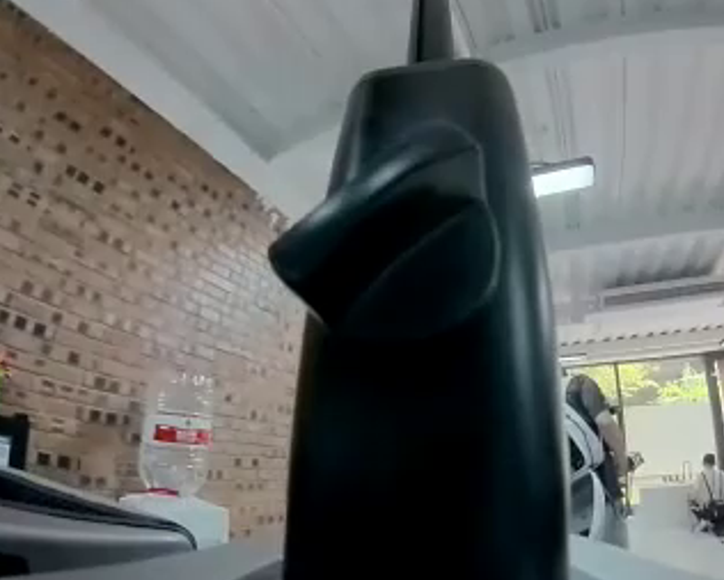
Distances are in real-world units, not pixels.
d(the point at x=702, y=198, the point at x=269, y=83) - 2.76 meters.
the point at x=150, y=377 camera distance - 1.18 meters.
camera-to-point at x=269, y=83 distance - 1.66 meters.
Distance (the point at x=186, y=324, the point at x=541, y=113) - 1.94 meters.
depth order the point at x=541, y=113 vs the point at x=271, y=122 - farther - The point at x=271, y=122.
depth at the point at x=702, y=198 - 1.69 meters.
nearer item, the point at x=677, y=294 vs the point at x=186, y=324 - The point at x=186, y=324.
